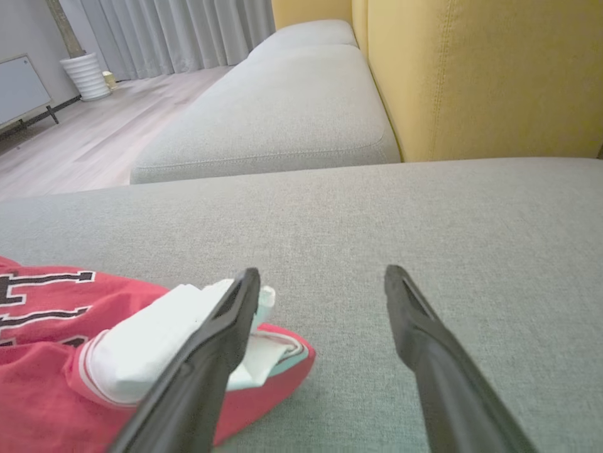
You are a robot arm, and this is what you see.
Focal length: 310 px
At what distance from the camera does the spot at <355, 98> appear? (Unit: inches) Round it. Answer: 29 inches
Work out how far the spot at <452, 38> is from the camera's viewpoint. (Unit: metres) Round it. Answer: 0.43 metres
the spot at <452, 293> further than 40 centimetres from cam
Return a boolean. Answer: False
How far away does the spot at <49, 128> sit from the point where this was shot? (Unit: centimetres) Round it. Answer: 248 centimetres
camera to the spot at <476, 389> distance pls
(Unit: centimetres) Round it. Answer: 6 centimetres
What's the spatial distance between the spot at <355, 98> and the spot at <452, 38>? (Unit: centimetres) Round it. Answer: 33 centimetres
